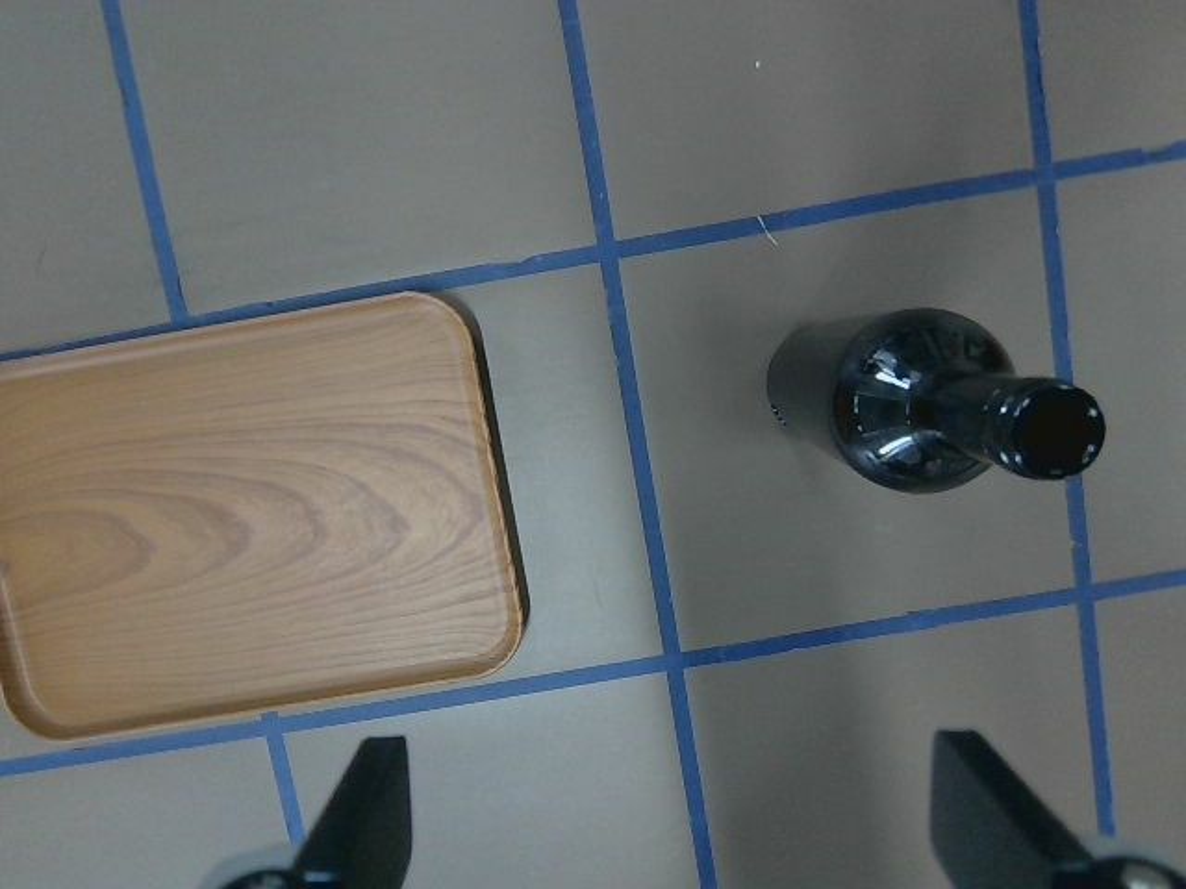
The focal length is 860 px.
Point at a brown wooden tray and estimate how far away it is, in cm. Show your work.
Location: (252, 519)
Endpoints: (208, 329), (273, 707)
Apparent size = √((273 − 208)² + (707 − 329)²) = 384 px
Physical size ≈ 22.4 cm
Distance = focal length × physical size ÷ apparent size = 860 × 22.4 ÷ 384 = 50.2 cm
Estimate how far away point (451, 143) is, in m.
0.470
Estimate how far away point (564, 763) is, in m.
0.515
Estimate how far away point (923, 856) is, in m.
0.522
